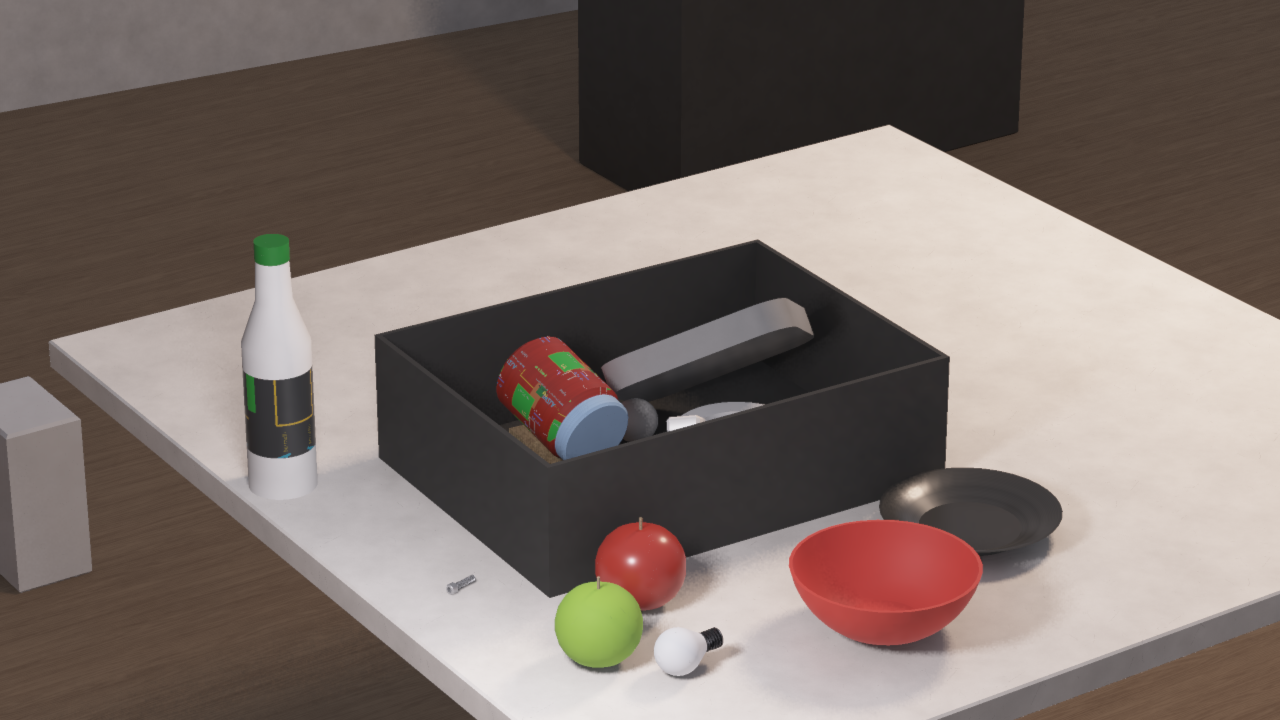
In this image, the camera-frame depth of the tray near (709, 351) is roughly 3.0 metres.
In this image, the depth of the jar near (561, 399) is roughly 3.0 metres.
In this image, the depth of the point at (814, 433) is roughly 3.0 metres.
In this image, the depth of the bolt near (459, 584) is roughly 2.9 metres.
